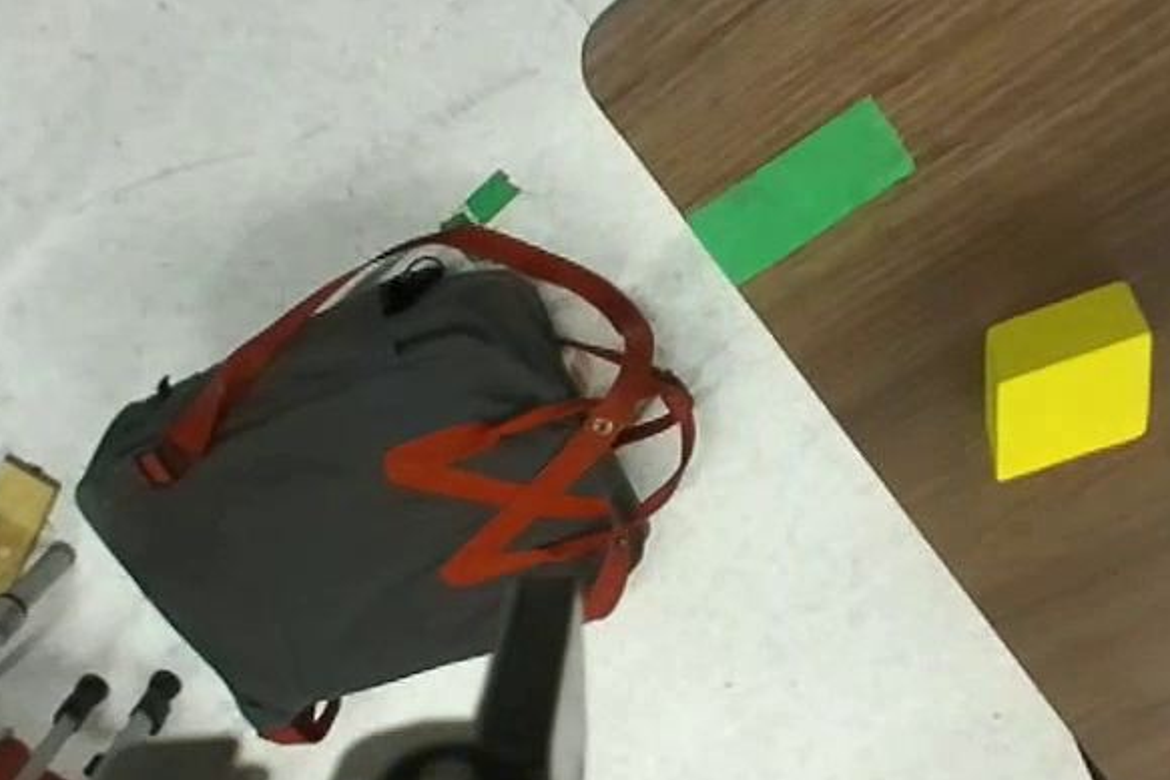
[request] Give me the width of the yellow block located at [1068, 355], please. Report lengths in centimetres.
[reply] 4.2 cm
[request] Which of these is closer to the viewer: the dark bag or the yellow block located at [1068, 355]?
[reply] the yellow block
